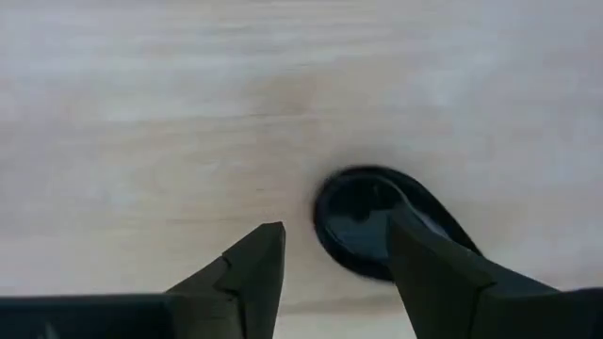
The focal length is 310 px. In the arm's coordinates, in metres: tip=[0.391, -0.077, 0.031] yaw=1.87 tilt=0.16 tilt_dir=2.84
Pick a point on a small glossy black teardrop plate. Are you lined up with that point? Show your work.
Small glossy black teardrop plate: pixel (363, 221)
Spot straight below the gripper: (319, 196)
Gap right in the picture ≈ 0.021 m
Gap up in the picture ≈ -0.012 m
Picture right, in the arm's axes = (cos(yaw), sin(yaw)) = (cos(1.87), sin(1.87)) = (-0.295, 0.956)
Picture up, in the arm's axes = (-sin(yaw), cos(yaw)) = (-0.956, -0.295)
Move = gap right × picture right + gap up × picture up = 0.021 × (-0.295, 0.956) + (-0.012) × (-0.956, -0.295) = (0.005, 0.024) m
New position = tip + move = (0.391, -0.077) + (0.005, 0.024) = (0.396, -0.053) m
Length of the move = √(0.005² + 0.024²) = 0.025 m
Lined up (within 0.02 m)? 0.025 ≥ 0.02, so no
